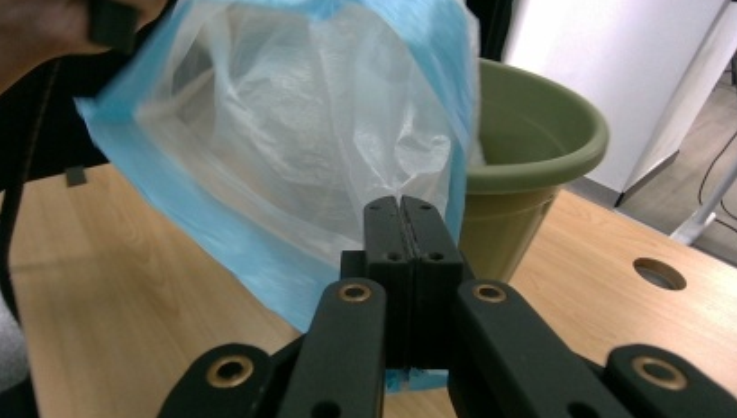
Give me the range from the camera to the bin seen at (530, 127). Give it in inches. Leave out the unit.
11.7

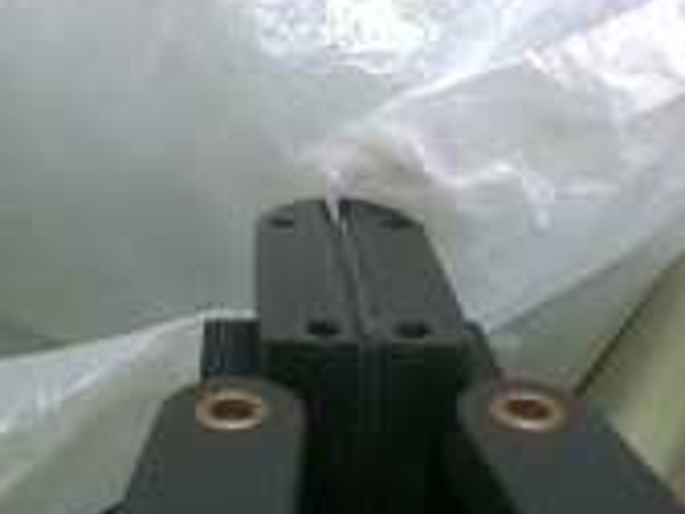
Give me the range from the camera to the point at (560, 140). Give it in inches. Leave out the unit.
4.9

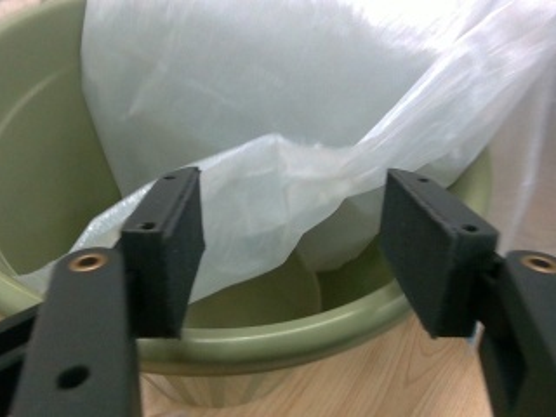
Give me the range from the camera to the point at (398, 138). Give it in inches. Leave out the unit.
5.5

